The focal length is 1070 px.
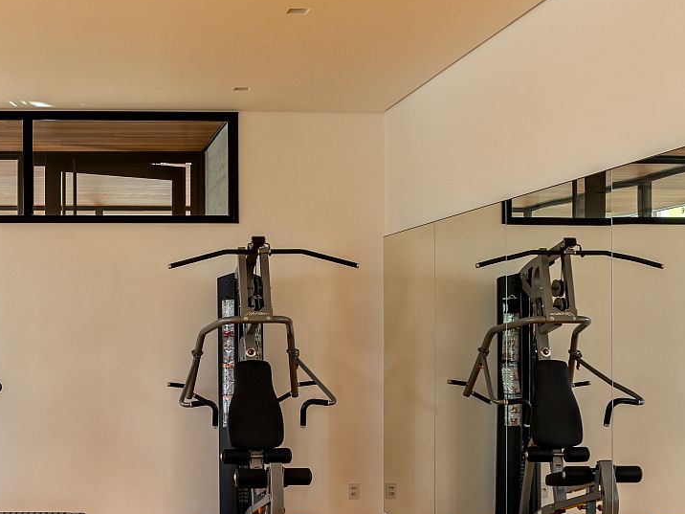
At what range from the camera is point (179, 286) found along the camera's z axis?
7416mm

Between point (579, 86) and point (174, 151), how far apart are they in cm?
334

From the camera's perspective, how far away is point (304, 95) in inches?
285

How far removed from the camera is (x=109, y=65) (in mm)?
6248

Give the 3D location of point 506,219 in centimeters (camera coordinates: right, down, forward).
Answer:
(76, -17, 560)

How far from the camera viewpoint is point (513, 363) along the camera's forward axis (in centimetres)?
551

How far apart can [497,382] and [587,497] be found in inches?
42.6

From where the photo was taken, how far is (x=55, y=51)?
19.2 feet

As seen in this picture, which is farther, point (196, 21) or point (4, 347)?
point (4, 347)

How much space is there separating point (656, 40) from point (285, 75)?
8.71ft

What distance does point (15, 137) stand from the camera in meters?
7.30

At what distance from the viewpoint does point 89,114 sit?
740 cm

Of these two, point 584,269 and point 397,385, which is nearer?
point 584,269

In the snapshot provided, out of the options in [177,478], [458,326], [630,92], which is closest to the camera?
[630,92]

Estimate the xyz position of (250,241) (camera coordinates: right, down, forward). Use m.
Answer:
(-0.62, -0.10, 7.13)

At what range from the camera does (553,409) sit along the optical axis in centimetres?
509

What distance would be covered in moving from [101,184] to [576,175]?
11.6ft

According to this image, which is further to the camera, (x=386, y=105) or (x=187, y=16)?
(x=386, y=105)

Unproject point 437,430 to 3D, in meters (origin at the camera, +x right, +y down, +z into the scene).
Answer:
(0.54, 1.04, 6.59)

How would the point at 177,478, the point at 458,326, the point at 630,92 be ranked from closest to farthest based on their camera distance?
the point at 630,92, the point at 458,326, the point at 177,478

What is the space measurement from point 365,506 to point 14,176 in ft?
11.2

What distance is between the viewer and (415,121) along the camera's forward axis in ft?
24.0

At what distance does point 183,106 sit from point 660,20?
3.68m
